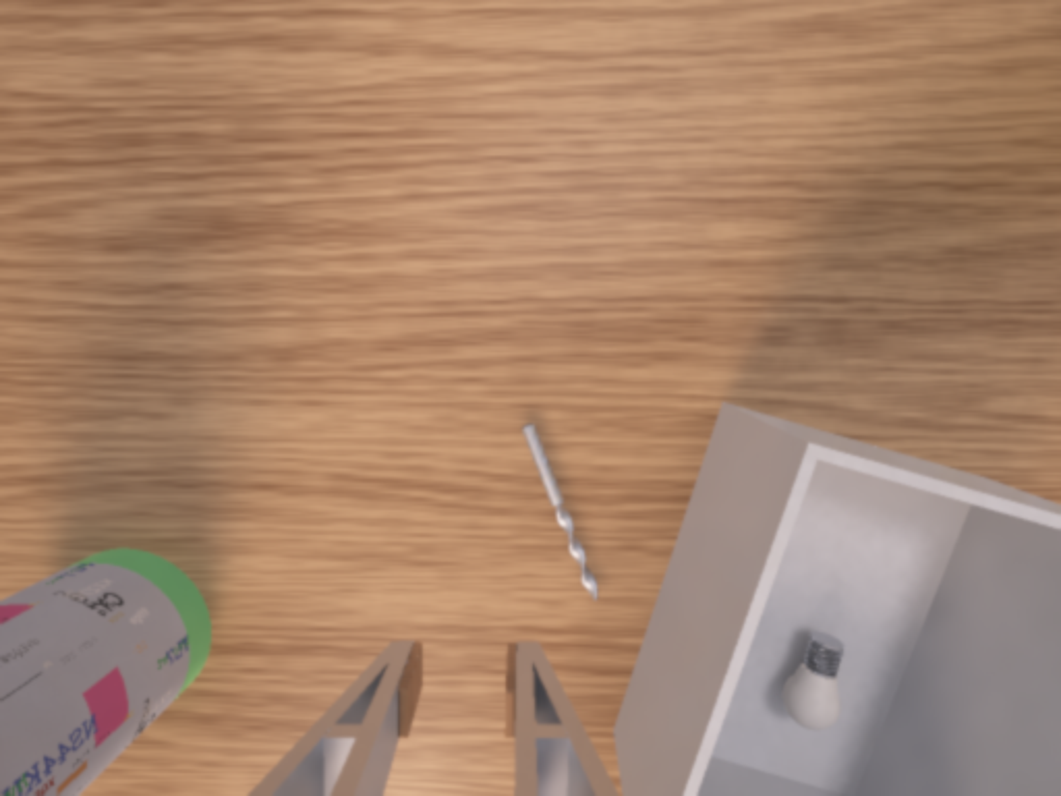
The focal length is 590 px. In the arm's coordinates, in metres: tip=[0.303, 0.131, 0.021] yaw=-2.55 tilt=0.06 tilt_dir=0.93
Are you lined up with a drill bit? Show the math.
Drill bit: pixel (558, 504)
Where the gripper would land: (510, 490)
Offset right in the image ≈ 0.019 m
Offset up in the image ≈ -0.003 m
Image right, in the arm's axes = (cos(yaw), sin(yaw)) = (cos(-2.55), sin(-2.55)) = (-0.830, -0.558)
Image up, in the arm's axes = (-sin(yaw), cos(yaw)) = (0.558, -0.830)
Move = offset right · image right + offset up · image up = 0.019 · (-0.830, -0.558) + (-0.003) · (0.558, -0.830) = (-0.017, -0.008) m
Target = tip + move = (0.303, 0.131) + (-0.017, -0.008) = (0.286, 0.123) m
Distance to move = √((-0.017)² + (-0.008)²) = 0.019 m
Lined up (within 0.02 m)? 0.019 < 0.02, so yes
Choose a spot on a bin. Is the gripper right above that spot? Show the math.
Bin: pixel (869, 583)
Where the gripper would land: (510, 490)
Offset right in the image ≈ 0.138 m
Offset up in the image ≈ -0.033 m
Image right, in the arm's axes = (cos(yaw), sin(yaw)) = (cos(-2.55), sin(-2.55)) = (-0.830, -0.558)
Image up, in the arm's axes = (-sin(yaw), cos(yaw)) = (0.558, -0.830)
Move = offset right · image right + offset up · image up = 0.138 · (-0.830, -0.558) + (-0.033) · (0.558, -0.830) = (-0.133, -0.050) m
Target = tip + move = (0.303, 0.131) + (-0.133, -0.050) = (0.170, 0.081) m
Distance to move = √((-0.133)² + (-0.050)²) = 0.142 m
Lined up (within 0.02 m)? 0.142 ≥ 0.02, so no
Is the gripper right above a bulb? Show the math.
Bulb: pixel (815, 685)
Where the gripper would land: (510, 490)
Offset right in the image ≈ 0.113 m
Offset up in the image ≈ -0.065 m
Image right, in the arm's axes = (cos(yaw), sin(yaw)) = (cos(-2.55), sin(-2.55)) = (-0.830, -0.558)
Image up, in the arm's axes = (-sin(yaw), cos(yaw)) = (0.558, -0.830)
Move = offset right · image right + offset up · image up = 0.113 · (-0.830, -0.558) + (-0.065) · (0.558, -0.830) = (-0.130, -0.009) m
Target = tip + move = (0.303, 0.131) + (-0.130, -0.009) = (0.173, 0.122) m
Distance to move = √((-0.130)² + (-0.009)²) = 0.130 m
Lined up (within 0.02 m)? 0.130 ≥ 0.02, so no
